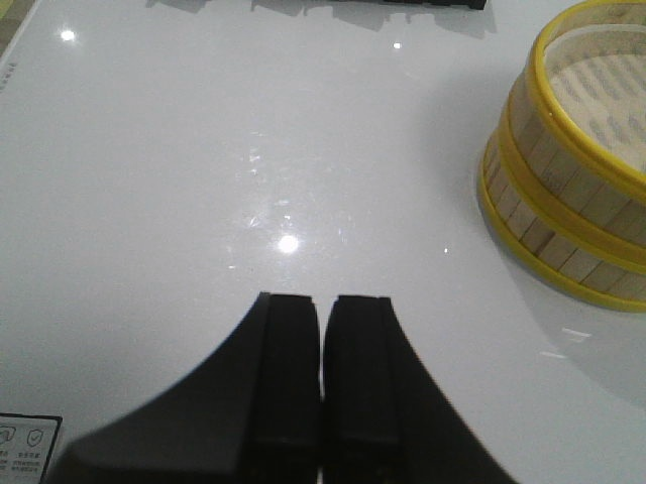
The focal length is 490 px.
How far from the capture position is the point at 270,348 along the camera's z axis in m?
0.091

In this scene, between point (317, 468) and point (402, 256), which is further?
point (402, 256)

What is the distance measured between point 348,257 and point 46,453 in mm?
244

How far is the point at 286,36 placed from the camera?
557 mm

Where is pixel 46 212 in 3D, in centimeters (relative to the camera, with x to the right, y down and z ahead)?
(-22.9, -0.6, 41.3)

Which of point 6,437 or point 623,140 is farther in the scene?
point 623,140

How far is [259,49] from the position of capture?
1.777 feet

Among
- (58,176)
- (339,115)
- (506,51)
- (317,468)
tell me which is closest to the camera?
(317,468)

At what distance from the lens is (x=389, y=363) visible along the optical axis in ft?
0.292

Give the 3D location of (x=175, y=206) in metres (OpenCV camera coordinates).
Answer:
(-0.126, -0.011, 0.421)

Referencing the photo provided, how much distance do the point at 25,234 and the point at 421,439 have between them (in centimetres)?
41.6

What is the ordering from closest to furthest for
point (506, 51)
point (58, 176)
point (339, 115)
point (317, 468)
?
point (317, 468) < point (58, 176) < point (339, 115) < point (506, 51)

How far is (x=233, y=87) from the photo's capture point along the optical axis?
506 mm

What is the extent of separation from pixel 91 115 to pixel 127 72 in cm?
6.6

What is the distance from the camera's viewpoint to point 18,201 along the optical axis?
1.369 ft

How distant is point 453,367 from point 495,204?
14.2 centimetres

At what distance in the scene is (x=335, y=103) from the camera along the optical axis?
19.75 inches

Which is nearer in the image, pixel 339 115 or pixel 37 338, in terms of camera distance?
pixel 37 338

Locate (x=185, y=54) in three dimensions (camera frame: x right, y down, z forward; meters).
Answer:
(-0.148, -0.176, 0.531)

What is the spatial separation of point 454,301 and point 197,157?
0.841ft

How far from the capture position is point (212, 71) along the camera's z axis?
519mm

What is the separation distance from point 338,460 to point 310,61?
0.507m

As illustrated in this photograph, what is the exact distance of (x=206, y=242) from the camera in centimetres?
40.3
